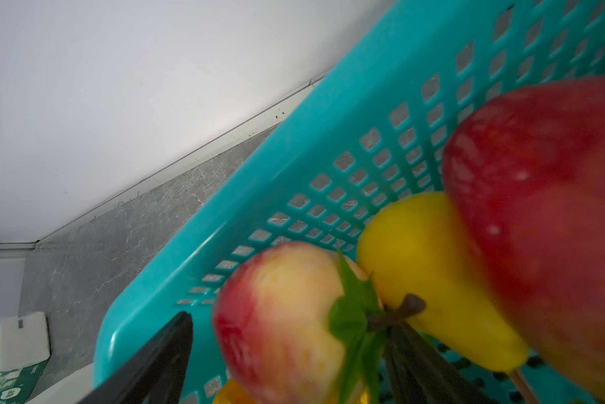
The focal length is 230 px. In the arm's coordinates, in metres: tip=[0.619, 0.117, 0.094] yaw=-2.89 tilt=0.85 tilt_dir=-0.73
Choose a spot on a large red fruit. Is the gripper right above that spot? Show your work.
Large red fruit: pixel (523, 163)
Spot straight below the gripper: (283, 323)
Offset right in the picture ≈ 0.076 m
Offset up in the picture ≈ 0.047 m
Picture right, in the arm's axes = (cos(yaw), sin(yaw)) = (cos(-2.89), sin(-2.89)) = (-0.969, -0.249)
Picture up, in the arm's axes = (-sin(yaw), cos(yaw)) = (0.249, -0.969)
Move = offset right × picture right + offset up × picture up = 0.076 × (-0.969, -0.249) + 0.047 × (0.249, -0.969) = (-0.062, -0.064) m
Target = tip + move = (0.619, 0.117) + (-0.062, -0.064) = (0.557, 0.053) m
Distance to move = √((-0.062)² + (-0.064)²) = 0.089 m
Lined up (within 0.02 m)? 0.089 ≥ 0.02, so no
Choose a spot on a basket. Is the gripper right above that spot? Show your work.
Basket: pixel (353, 153)
Spot straight below the gripper: (283, 323)
Offset right in the picture ≈ 0.037 m
Offset up in the picture ≈ 0.058 m
Picture right, in the arm's axes = (cos(yaw), sin(yaw)) = (cos(-2.89), sin(-2.89)) = (-0.969, -0.249)
Picture up, in the arm's axes = (-sin(yaw), cos(yaw)) = (0.249, -0.969)
Move = offset right × picture right + offset up × picture up = 0.037 × (-0.969, -0.249) + 0.058 × (0.249, -0.969) = (-0.021, -0.065) m
Target = tip + move = (0.619, 0.117) + (-0.021, -0.065) = (0.598, 0.052) m
Distance to move = √((-0.021)² + (-0.065)²) = 0.068 m
Lined up (within 0.02 m)? 0.068 ≥ 0.02, so no
